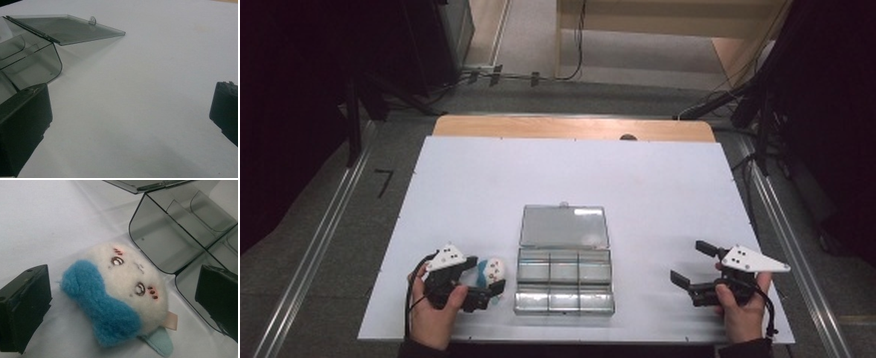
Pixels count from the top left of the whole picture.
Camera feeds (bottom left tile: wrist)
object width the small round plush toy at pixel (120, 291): 5.1 cm
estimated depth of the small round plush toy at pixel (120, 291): 8.4 cm
